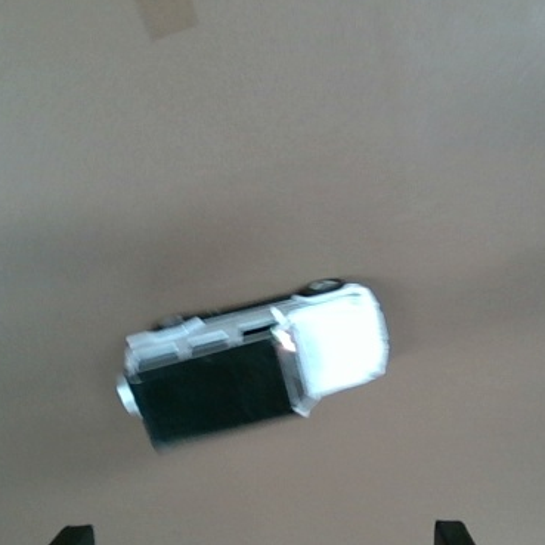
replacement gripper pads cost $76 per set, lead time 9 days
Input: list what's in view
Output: toy car, brown surface, tan patch, two dark gripper tips
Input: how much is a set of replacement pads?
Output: A set of replacement pads costs $76.
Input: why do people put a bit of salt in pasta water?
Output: It seasons the pasta while it cooks.
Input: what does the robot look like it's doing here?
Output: It looks like the open gripper is over a toy vehicle, probably to pick it up.
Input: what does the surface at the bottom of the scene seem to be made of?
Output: maybe cardboard or brown paper
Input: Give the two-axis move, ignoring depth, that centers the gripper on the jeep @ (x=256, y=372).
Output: 1.2 cm left, 2.8 cm up
